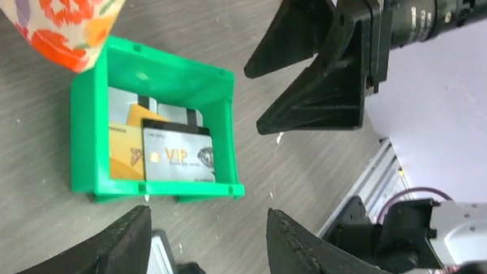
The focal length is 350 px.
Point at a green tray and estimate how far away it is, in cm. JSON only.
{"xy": [135, 68], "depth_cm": 29.6}
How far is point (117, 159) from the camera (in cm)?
31.2
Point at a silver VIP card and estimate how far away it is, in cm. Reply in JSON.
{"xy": [178, 153], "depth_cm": 35.4}
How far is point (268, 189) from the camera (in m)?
0.471
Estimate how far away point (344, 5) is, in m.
0.202
